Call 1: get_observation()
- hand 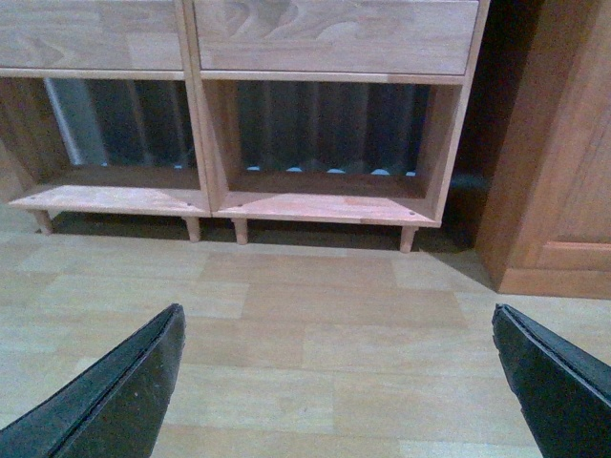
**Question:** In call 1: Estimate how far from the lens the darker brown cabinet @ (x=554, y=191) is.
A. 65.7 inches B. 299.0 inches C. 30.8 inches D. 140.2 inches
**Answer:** C.

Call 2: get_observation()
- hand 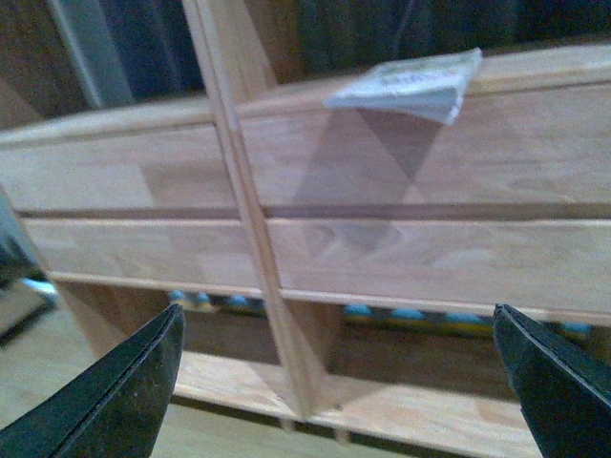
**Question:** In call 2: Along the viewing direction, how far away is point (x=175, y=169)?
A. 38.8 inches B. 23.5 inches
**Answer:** B.

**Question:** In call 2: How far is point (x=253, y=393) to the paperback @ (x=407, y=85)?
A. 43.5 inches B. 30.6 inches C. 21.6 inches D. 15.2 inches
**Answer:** B.

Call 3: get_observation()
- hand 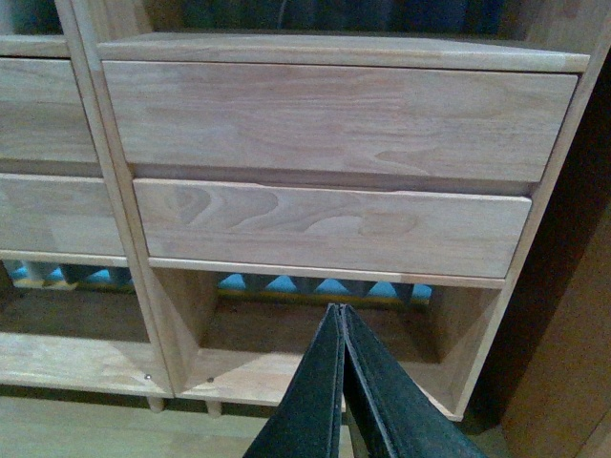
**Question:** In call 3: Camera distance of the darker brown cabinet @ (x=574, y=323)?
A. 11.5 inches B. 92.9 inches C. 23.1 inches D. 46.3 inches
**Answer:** C.

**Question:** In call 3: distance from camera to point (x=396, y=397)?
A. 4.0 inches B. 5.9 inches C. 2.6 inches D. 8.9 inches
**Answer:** C.

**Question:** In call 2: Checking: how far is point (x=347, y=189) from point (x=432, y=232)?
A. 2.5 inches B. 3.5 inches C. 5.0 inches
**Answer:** C.

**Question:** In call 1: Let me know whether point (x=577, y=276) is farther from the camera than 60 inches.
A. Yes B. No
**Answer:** B.

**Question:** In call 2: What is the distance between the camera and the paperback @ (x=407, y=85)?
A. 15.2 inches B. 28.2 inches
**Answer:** A.

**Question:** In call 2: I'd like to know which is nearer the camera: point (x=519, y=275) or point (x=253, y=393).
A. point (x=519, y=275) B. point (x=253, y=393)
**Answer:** A.

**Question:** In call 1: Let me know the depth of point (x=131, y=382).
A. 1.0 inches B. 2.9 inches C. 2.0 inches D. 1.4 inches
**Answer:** B.

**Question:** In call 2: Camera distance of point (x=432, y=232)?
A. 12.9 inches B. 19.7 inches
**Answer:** B.

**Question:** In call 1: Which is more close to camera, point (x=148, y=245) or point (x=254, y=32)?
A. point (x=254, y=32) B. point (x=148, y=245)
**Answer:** A.

